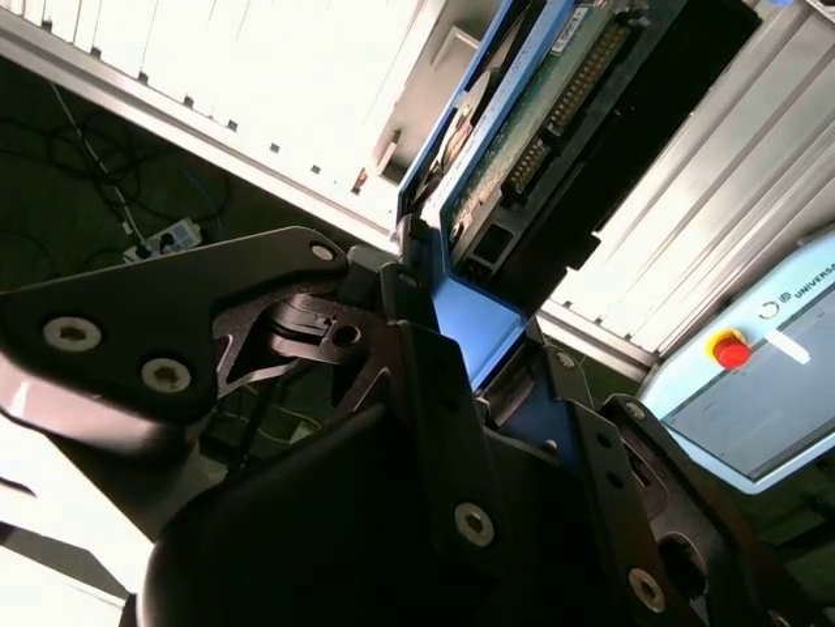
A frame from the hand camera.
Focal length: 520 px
(1) Width across the red button, please. I need it in cm.
Solution: 2.9cm
(2) please estimate depth for the red button
I need it in cm.
Solution: 48.1cm
